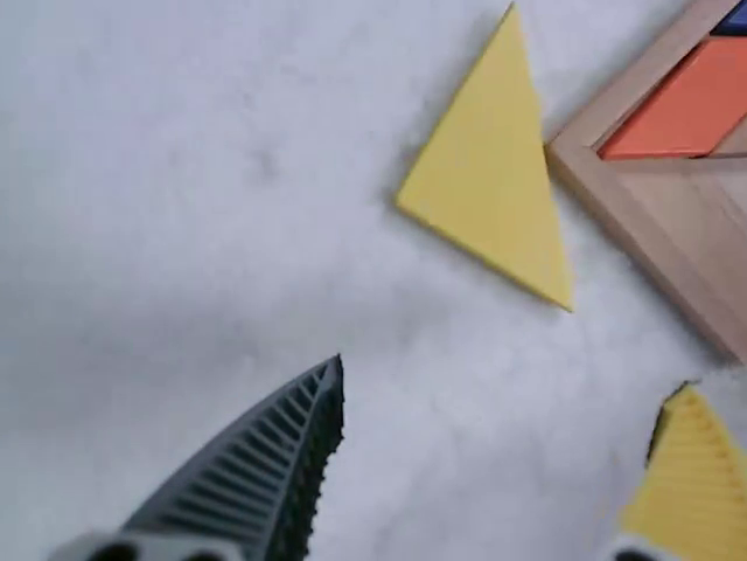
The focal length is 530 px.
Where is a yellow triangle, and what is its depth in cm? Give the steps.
Pixel: (496, 174)
Opposite edges: (401, 182), (544, 156)
Size in the image = sqrt((544 - 401)^2 + (182 - 156)^2) = 145 px
Real size: about 4.7 cm
Depth = focal length * real size / size in the image = 530 * 4.7 / 145 = 17.2 cm
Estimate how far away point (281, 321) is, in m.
0.173
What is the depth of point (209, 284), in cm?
17.1
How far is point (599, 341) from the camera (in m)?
0.177
